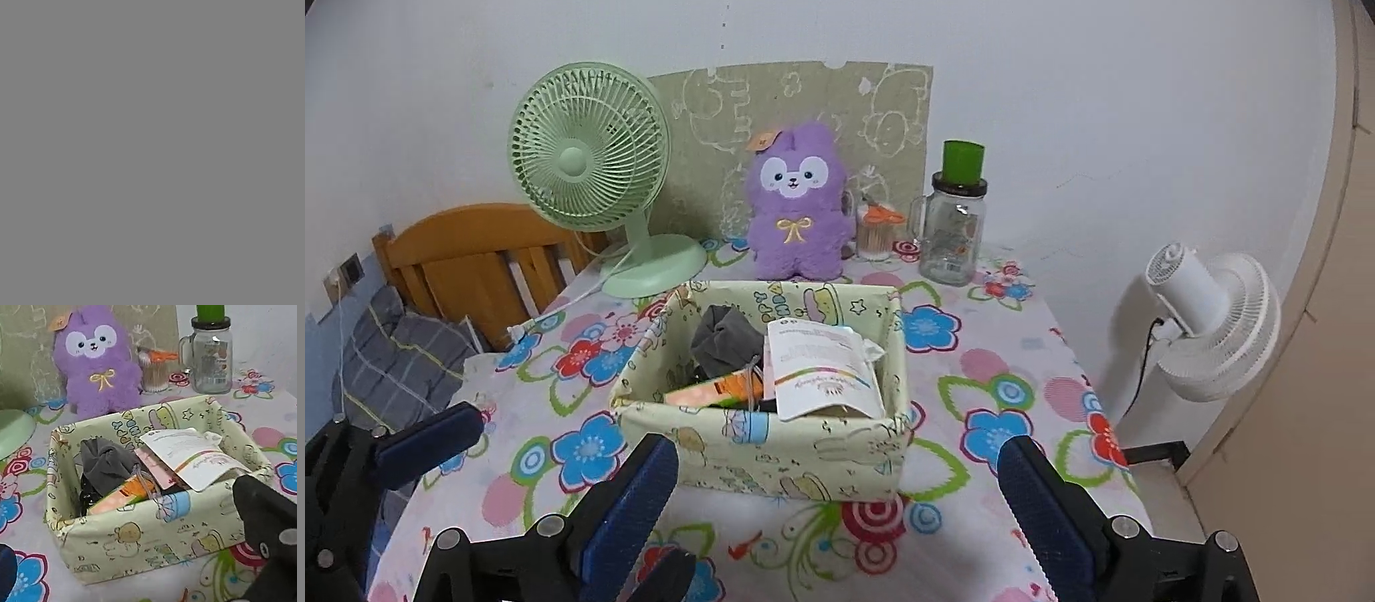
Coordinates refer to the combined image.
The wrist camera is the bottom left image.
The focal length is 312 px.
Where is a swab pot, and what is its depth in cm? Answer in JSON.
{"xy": [156, 368], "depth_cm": 57.9}
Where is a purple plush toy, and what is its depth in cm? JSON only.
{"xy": [97, 368], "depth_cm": 51.2}
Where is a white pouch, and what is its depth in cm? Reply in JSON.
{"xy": [191, 454], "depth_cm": 27.3}
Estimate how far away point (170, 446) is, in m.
0.29
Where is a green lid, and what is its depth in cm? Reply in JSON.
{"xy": [210, 307], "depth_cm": 48.5}
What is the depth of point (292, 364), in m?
0.73
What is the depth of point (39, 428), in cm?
56.1
